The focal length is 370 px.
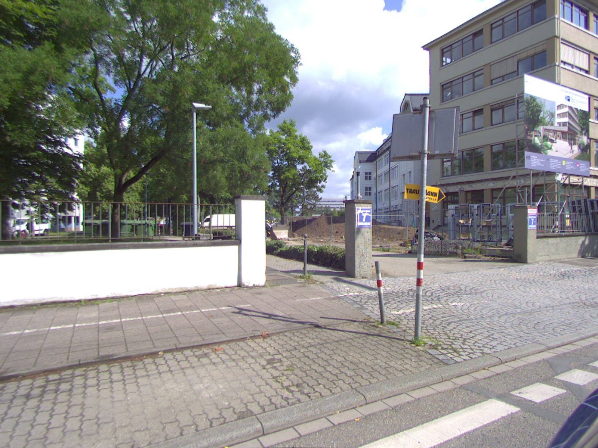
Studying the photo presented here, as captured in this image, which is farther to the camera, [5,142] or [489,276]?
[5,142]

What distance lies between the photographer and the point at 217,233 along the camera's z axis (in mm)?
7830

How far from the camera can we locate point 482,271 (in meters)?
10.8

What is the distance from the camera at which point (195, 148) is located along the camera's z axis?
35.7ft

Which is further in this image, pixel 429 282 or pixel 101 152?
pixel 101 152

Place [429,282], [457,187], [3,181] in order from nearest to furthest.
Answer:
1. [429,282]
2. [3,181]
3. [457,187]

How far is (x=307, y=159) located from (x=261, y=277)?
28994mm

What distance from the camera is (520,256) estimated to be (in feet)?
43.5

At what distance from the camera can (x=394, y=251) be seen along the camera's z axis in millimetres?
18456

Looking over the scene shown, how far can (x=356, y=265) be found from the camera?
9.42 meters

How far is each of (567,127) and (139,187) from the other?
5134 cm

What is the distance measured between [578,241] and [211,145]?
14.6 metres

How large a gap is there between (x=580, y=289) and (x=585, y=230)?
818cm

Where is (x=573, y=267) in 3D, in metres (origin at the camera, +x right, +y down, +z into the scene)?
(8.57, 1.32, 11.72)

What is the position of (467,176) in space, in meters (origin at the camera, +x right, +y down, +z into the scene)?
(17.28, -4.68, 38.15)

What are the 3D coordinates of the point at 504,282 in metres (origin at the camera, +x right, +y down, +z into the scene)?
(5.08, 1.38, 9.26)

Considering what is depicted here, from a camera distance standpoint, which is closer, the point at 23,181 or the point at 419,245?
the point at 23,181

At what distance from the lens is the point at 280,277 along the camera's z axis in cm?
877

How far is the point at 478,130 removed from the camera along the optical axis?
37096 millimetres

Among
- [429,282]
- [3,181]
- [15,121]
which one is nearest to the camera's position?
[429,282]

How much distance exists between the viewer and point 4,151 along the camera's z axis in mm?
11826

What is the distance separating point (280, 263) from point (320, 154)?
28.6 m

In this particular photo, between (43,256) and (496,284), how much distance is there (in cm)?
951
